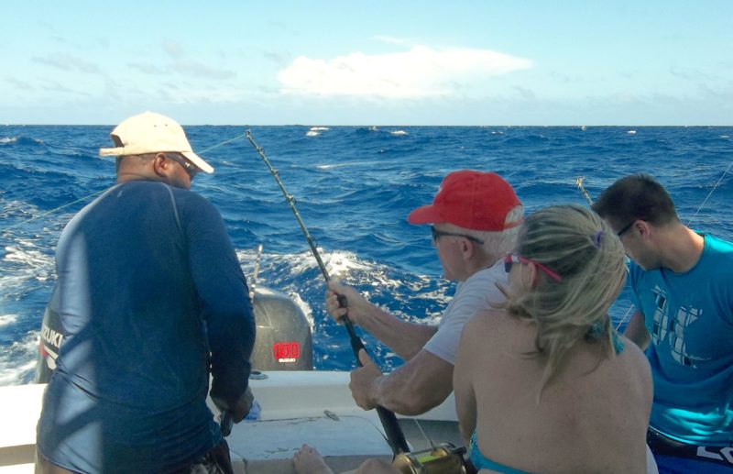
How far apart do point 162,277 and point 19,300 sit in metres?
5.55

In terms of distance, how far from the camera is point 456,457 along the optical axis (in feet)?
6.02

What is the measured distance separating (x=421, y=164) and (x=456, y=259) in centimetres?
1919

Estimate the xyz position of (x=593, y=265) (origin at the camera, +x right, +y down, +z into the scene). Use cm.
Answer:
(47, 6, 144)

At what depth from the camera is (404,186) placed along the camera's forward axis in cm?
1488

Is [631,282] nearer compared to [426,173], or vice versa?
[631,282]

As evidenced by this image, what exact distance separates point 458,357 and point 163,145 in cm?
104

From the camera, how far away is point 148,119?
201cm

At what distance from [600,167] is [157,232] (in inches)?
707

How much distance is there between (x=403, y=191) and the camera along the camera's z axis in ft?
46.8

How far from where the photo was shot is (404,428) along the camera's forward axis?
3.11 meters

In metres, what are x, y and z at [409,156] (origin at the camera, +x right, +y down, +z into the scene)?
(1.46, -2.76, 23.69)

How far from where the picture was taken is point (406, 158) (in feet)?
75.7

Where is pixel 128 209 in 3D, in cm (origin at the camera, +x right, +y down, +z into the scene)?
(-60, -7, 173)

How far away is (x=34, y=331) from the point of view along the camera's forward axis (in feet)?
18.8

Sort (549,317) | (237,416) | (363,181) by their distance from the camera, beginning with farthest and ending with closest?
(363,181) > (237,416) > (549,317)

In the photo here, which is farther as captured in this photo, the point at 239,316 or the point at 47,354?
the point at 47,354

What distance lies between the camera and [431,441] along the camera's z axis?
288cm

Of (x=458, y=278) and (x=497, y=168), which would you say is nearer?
(x=458, y=278)

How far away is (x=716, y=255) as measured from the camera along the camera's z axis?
2.31 m

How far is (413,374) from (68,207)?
11.1 metres

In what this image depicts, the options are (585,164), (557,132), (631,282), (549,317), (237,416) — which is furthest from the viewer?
(557,132)

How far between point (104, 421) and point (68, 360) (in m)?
0.18
